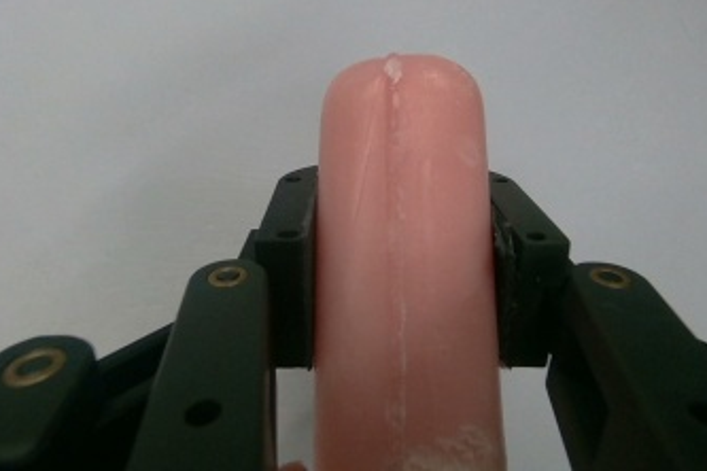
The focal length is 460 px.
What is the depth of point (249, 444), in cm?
4.7
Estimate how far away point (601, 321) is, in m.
0.06
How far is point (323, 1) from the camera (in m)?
0.19
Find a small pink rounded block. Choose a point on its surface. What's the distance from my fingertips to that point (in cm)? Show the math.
Where the fingertips would meet: at (383, 196), depth ≈ 10.8 cm
Small pink rounded block: at (408, 391), depth ≈ 6.9 cm
Ahead = object depth - fingertip depth = 6.9 - 10.8 = -3.9 cm
Right of the fingertips ≈ 0.2 cm
Down from the fingertips ≈ 3.1 cm
Distance = sqrt(ahead^2 + right^2 + down^2) = sqrt((-3.9)^2 + 0.2^2 + 3.1^2) = 5.0 cm
